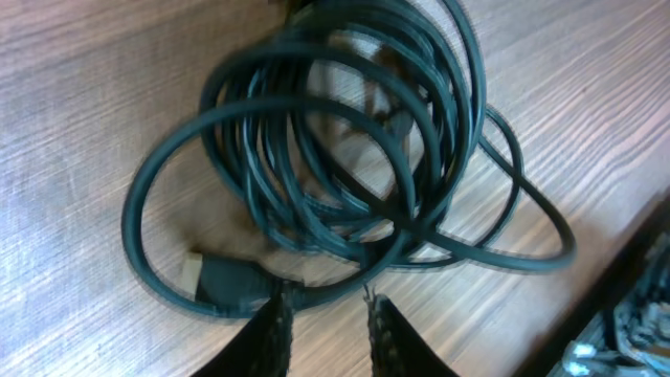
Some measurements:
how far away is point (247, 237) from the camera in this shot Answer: Around 6.2 inches.
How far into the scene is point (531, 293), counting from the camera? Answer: Approximately 11.4 inches.
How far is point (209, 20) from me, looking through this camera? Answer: About 5.3 inches from the camera.
